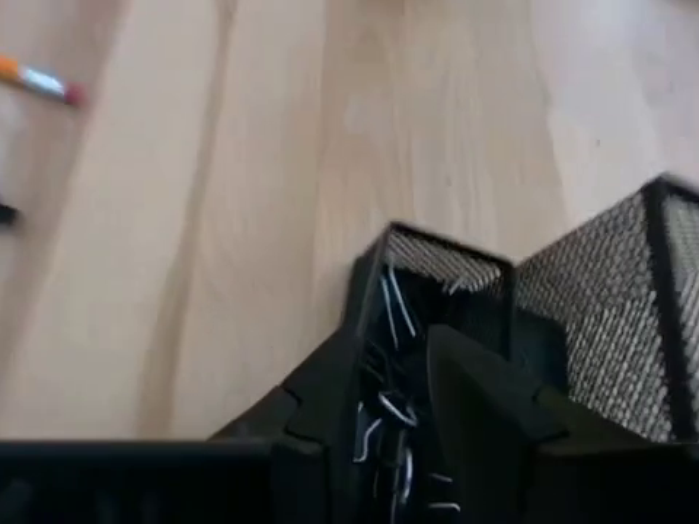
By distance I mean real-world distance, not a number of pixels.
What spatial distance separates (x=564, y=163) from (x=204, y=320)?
0.216 metres

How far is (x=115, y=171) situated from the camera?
177 millimetres

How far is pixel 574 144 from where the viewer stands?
281 mm

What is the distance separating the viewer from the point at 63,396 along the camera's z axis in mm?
144

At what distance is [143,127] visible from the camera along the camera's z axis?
0.616ft

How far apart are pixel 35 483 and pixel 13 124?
180mm

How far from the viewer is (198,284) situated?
172mm

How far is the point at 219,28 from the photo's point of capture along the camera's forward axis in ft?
0.722

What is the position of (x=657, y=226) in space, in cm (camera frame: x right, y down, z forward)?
(8.3, -1.0, 12.8)

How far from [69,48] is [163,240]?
92 millimetres

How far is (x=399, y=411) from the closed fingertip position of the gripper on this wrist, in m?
0.060

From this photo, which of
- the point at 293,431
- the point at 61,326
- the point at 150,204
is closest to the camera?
the point at 293,431

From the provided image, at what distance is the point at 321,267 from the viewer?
0.192 metres

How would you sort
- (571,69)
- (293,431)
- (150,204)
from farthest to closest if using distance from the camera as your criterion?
1. (571,69)
2. (150,204)
3. (293,431)

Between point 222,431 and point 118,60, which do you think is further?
point 118,60

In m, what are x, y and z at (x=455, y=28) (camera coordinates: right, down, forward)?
(0.063, -0.139, 0.283)

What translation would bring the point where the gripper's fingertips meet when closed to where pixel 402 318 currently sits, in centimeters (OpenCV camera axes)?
(1.0, 0.2, 6.7)

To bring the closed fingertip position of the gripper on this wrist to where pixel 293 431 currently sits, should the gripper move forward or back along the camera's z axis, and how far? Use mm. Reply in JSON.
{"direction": "back", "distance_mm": 48}

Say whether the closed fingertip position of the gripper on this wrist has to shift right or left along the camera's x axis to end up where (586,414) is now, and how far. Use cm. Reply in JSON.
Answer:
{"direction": "right", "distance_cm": 2.2}

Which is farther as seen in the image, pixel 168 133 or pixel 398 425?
pixel 168 133

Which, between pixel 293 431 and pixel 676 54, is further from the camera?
pixel 676 54

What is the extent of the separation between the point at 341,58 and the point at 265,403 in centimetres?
21.1

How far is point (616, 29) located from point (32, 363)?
1.358ft

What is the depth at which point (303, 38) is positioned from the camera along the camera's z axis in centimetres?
23.7

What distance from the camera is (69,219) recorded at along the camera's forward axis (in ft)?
0.540

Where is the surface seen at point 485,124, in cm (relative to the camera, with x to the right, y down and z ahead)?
(7.4, -7.5, 26.0)

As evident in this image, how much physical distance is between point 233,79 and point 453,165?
0.113 meters
